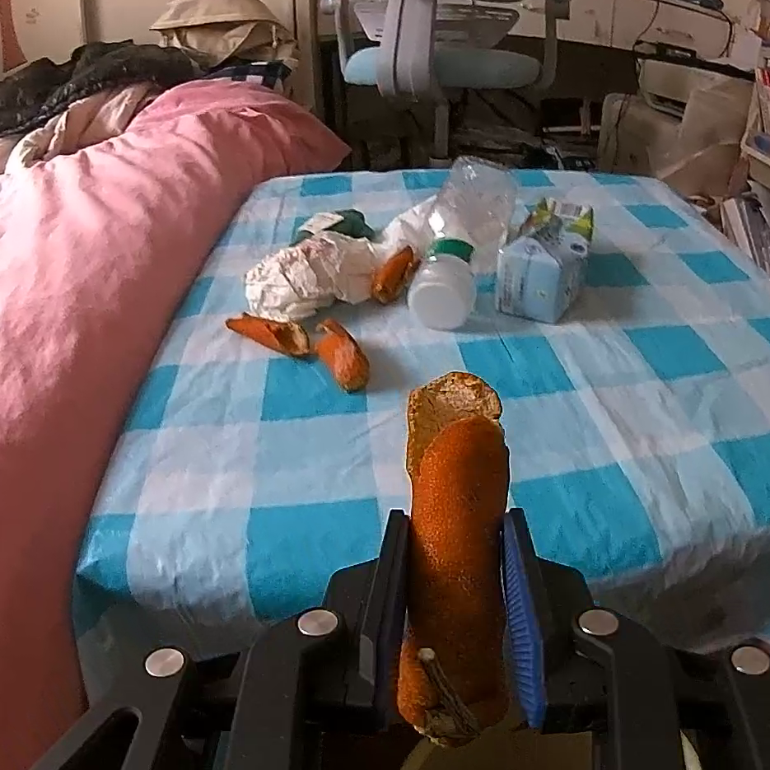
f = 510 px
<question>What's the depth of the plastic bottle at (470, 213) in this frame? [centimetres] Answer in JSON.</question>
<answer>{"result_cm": 32.9}</answer>
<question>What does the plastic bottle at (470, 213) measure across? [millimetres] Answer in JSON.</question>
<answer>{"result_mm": 43}</answer>
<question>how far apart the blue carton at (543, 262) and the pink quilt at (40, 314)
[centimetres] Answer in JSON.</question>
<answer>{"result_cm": 32.1}</answer>
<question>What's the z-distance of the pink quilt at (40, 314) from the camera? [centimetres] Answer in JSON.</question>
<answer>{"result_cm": 23.9}</answer>
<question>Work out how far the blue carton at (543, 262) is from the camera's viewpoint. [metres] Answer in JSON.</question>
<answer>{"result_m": 0.296}</answer>
